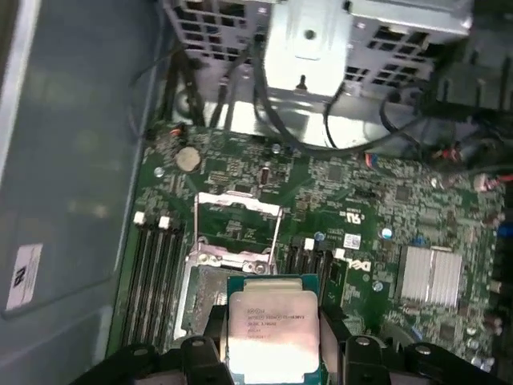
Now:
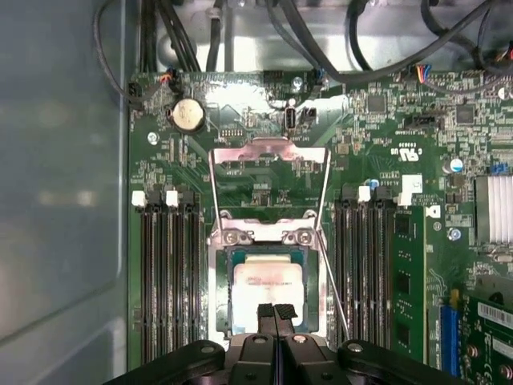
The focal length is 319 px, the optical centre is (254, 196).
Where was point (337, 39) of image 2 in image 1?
[317, 116]
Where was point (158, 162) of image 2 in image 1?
[159, 191]
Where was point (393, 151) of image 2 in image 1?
[341, 213]
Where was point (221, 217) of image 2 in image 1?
[199, 242]
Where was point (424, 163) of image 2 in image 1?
[364, 226]
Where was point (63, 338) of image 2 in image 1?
[68, 313]
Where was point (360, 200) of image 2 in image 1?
[305, 249]
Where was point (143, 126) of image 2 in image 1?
[152, 161]
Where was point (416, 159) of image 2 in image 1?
[358, 222]
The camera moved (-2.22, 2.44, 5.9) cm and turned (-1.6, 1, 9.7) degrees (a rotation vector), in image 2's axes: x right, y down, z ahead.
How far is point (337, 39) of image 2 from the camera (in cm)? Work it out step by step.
Match in image 1: (317, 116)
Lens distortion: small
Corrected for the turn = (317, 116) rotated by (1.6, -1, -9.7) degrees = (297, 98)
Parallax in y = 98 - 39 = 59 px
Pixels from centre = 98 - 196 = -98 px
Depth = (focal length × move down - pixels from centre × move ahead) / parallax = (319 × 2.44 - (-98) × 5.9) / 59 = (778.36 - (-578.2)) / 59 = 1356.56 / 59 = 23.0 cm
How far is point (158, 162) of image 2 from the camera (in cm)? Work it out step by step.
Match in image 1: (159, 191)
Lens distortion: small
Corrected for the turn = (159, 191) rotated by (1.6, -1, -9.7) degrees = (153, 199)
Parallax in y = 199 - 162 = 37 px
Pixels from centre = 199 - 196 = 3 px
Depth = (focal length × move down - pixels from centre × move ahead) / parallax = (319 × 2.44 - 3 × 5.9) / 37 = (778.36 - 17.7) / 37 = 760.66 / 37 = 20.6 cm
